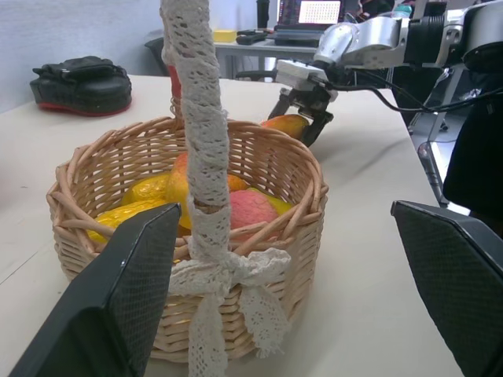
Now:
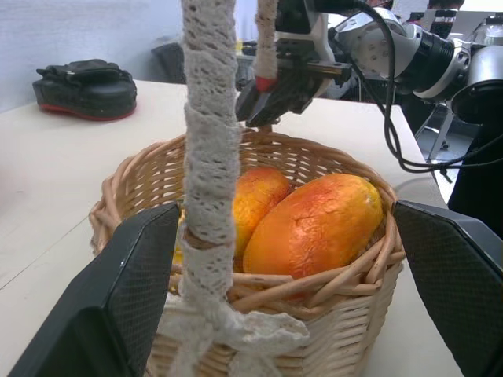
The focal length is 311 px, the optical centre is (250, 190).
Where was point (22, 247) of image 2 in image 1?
[28, 237]
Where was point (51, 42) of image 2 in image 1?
[45, 40]
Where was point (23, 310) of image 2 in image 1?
[33, 292]
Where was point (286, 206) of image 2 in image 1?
moved
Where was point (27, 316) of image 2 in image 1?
[37, 297]
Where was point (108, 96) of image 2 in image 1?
[104, 92]
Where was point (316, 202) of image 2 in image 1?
moved
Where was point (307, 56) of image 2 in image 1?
moved
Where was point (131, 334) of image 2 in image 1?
on the gripper
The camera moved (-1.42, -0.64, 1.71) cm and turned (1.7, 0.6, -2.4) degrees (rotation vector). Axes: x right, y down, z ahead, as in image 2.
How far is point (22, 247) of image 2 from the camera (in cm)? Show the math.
Match in image 1: (28, 237)
Lens distortion: small
Without the rotation = (28, 237) rotated by (-1.7, -0.6, 2.4) degrees = (20, 237)
Parallax in y = 237 - 247 = -10 px
Pixels from centre = 237 - 190 = 47 px
Depth = (focal length · move down - pixels from centre · move ahead) / parallax = (311 · (-0.64) - 47 · 1.71) / (-10) = (-199.04 - 80.37) / (-10) = -279.41 / (-10) = 27.9 cm
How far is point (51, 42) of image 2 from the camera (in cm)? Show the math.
Match in image 1: (45, 40)
Lens distortion: small
Without the rotation = (45, 40) rotated by (-1.7, -0.6, 2.4) degrees = (49, 42)
Parallax in x = 49 - 51 = -2 px, too small to triangulate
Depth by eye ≈ 68.9 cm
